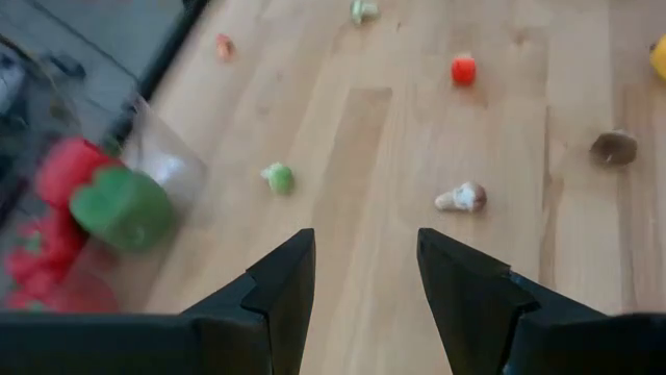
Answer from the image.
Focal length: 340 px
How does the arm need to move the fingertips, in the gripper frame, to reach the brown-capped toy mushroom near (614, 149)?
Right by 19.2 cm / up by 0.1 cm / forward by 14.3 cm
